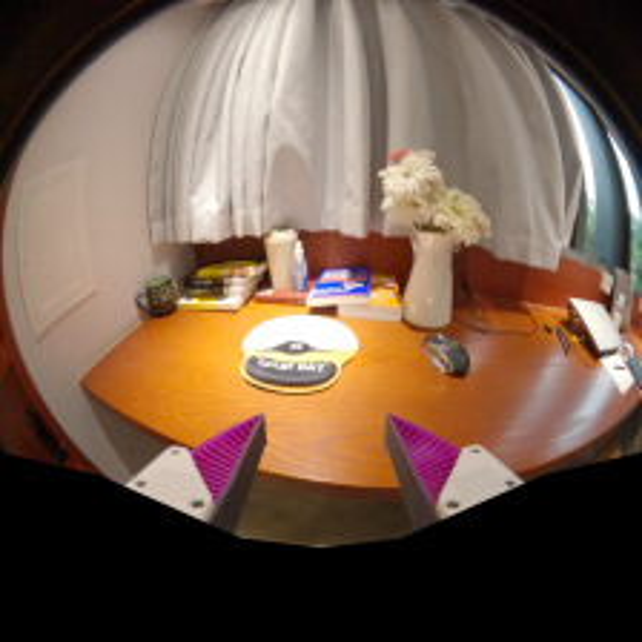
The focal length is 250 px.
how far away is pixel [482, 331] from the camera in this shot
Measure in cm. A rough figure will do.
The camera is 52 cm from pixel [482, 331].
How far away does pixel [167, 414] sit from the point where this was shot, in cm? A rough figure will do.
Maybe 33 cm.
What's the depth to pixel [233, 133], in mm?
Pixel [233, 133] sits about 444 mm away.
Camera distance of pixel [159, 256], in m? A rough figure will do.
Close to 0.64 m.
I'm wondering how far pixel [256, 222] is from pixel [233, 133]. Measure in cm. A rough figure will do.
Estimated: 25 cm.
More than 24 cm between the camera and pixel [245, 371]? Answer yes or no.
Yes.
